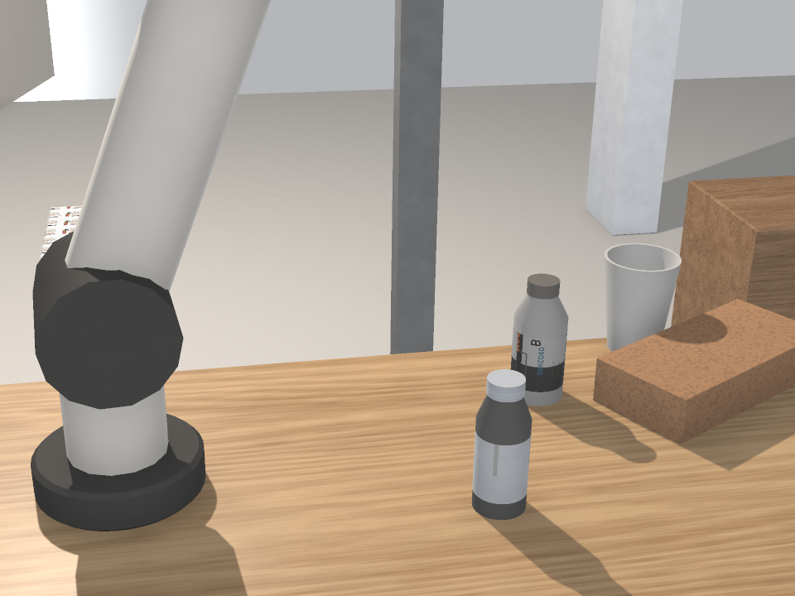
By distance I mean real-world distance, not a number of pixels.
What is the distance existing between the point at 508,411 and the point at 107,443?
0.311m

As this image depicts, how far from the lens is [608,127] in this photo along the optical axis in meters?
3.670

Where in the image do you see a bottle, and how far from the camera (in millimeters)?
(502,448), 891 millimeters

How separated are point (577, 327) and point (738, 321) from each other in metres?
1.913

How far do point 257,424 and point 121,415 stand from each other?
0.185 m

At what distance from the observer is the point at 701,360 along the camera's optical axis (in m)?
1.079

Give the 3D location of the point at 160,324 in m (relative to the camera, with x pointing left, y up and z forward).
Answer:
(0.174, -0.020, 0.848)

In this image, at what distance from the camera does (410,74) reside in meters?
2.208

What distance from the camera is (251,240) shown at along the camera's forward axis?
142.23 inches

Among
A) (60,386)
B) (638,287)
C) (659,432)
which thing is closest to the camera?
(60,386)

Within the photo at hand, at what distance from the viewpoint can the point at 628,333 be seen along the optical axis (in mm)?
1171

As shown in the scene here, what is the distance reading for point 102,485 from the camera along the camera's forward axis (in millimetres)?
892

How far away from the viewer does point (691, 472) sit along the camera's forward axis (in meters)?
0.987

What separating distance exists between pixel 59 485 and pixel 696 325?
2.054ft

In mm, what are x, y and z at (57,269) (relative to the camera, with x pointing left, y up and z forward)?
(255, 21, 864)

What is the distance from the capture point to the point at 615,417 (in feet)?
3.512

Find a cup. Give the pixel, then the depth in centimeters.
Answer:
(638, 290), 114.3 centimeters

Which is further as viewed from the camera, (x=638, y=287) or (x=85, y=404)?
(x=638, y=287)
